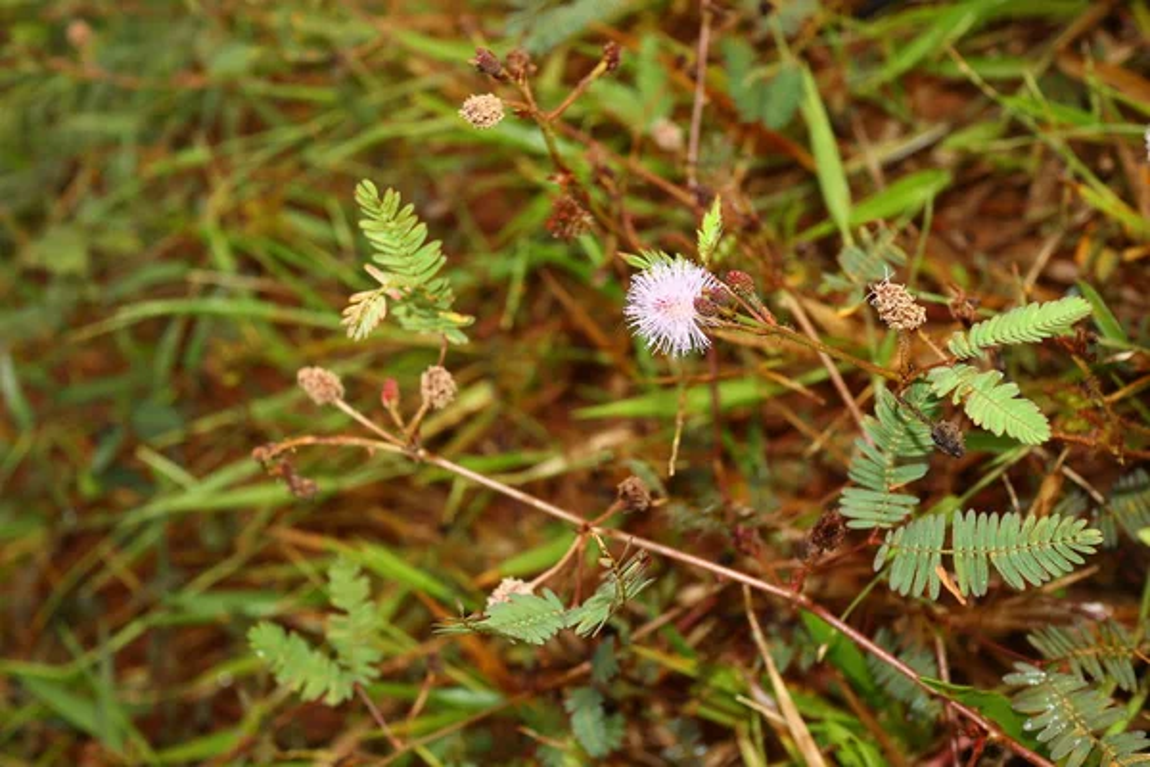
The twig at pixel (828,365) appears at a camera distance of 37 cm.
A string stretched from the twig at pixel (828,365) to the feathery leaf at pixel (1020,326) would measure 8 cm.
